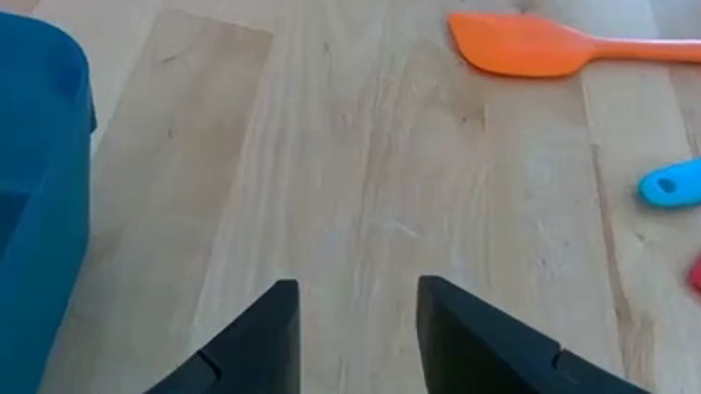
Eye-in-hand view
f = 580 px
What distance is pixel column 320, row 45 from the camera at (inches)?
9.7 in
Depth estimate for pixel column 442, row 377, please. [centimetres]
9.4 cm
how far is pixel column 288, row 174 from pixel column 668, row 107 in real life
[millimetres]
185 mm
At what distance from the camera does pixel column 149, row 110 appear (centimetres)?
20.8 cm
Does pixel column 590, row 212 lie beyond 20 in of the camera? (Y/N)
N
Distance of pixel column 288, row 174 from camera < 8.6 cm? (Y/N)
N
